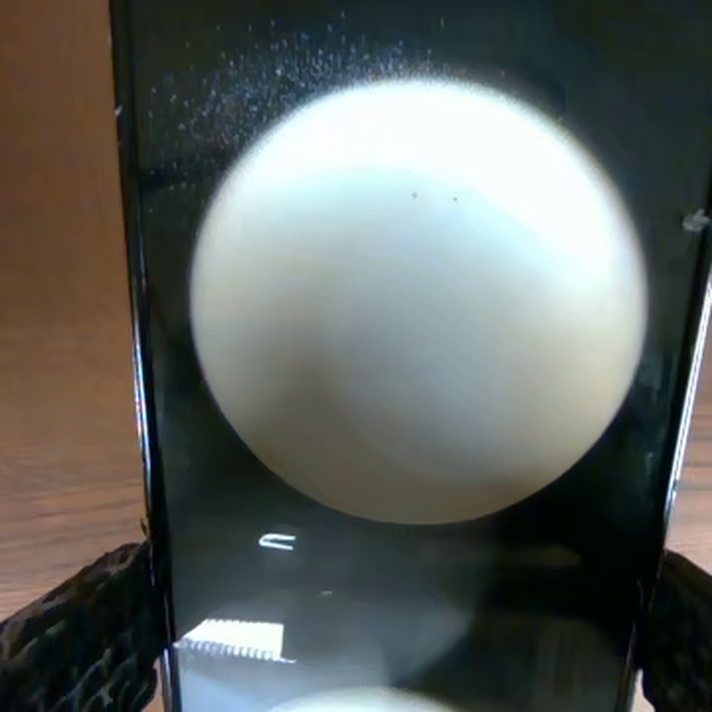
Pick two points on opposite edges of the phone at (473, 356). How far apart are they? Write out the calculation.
Physical span ≈ 7.4 cm
Edges: (137, 356), (699, 356)
Span in pixels = 699 − 137 = 562 px
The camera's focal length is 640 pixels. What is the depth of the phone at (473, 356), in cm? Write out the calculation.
Depth = focal length × physical span ÷ span in pixels = 640 × 7.4 ÷ 562 = 8.4 cm
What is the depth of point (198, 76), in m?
0.074
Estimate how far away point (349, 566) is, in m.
0.091
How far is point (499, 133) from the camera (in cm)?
7.3
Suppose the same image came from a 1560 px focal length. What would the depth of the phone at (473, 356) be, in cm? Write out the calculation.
Depth = focal length × physical span ÷ span in pixels = 1560 × 7.4 ÷ 562 = 20.5 cm
